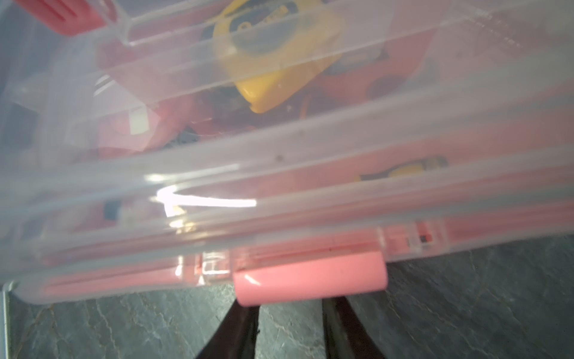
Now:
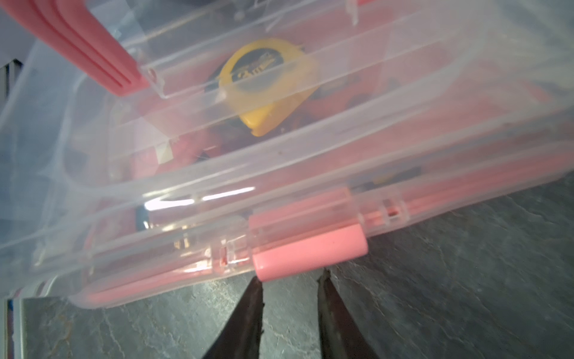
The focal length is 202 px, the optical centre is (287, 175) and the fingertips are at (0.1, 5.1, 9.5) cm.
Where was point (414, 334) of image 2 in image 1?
[432, 341]
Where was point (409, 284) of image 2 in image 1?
[430, 285]
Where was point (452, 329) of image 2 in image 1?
[476, 340]
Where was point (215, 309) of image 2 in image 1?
[210, 292]
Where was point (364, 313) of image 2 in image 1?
[377, 312]
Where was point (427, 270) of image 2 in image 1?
[453, 273]
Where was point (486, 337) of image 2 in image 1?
[514, 351]
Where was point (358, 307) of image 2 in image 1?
[370, 306]
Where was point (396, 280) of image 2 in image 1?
[415, 280]
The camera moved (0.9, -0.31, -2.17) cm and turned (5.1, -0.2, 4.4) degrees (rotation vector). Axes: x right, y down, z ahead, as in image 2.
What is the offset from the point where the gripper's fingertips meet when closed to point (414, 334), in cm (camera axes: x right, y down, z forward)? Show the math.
Same point in image 1: (432, 341)
Lens distortion: small
Corrected for the turn = (432, 341) rotated by (-5.1, 0.2, -4.4) degrees = (459, 361)
Disparity in x = 459 - 414 = 45 px
Pixels from centre = 459 - 287 = 172 px
Depth = (focal length · move right - pixels from centre · move ahead) / disparity = (202 · 0.9 - 172 · (-2.17)) / 45 = (181.8 - (-373.24)) / 45 = 555.04 / 45 = 12.3 cm
Right of the camera ≈ 7.8 cm
Down from the camera ≈ 9.1 cm
From the fingertips = (right, down, depth) - fingertips = (7.8, 9.1, 12.3) - (0.1, 5.1, 9.5) = (7.7, 4.0, 2.8) cm
Would the fingertips close on that exact spot? no
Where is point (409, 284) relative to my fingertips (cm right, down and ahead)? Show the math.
Same point in image 1: (430, 285)
Lens distortion: small
Corrected for the turn = (430, 285) rotated by (-5.1, 0.2, -4.4) degrees = (448, 298)
Disparity in x = 448 - 409 = 39 px
Pixels from centre = 448 - 287 = 161 px
Depth = (focal length · move right - pixels from centre · move ahead) / disparity = (202 · 0.9 - 161 · (-2.17)) / 39 = (181.8 - (-349.37)) / 39 = 531.17 / 39 = 13.6 cm
Right of the camera ≈ 8.2 cm
Down from the camera ≈ 6.8 cm
From the fingertips = (right, down, depth) - fingertips = (8.2, 6.8, 13.6) - (0.1, 5.1, 9.5) = (8.1, 1.7, 4.1) cm
Would the fingertips close on that exact spot? no
